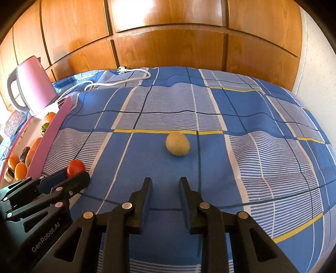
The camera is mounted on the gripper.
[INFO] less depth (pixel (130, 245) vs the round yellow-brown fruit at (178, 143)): pixel (130, 245)
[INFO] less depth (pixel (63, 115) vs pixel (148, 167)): pixel (148, 167)
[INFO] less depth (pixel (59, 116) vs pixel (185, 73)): pixel (59, 116)
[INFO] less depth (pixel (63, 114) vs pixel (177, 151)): pixel (177, 151)
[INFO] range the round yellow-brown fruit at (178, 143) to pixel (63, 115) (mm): 281
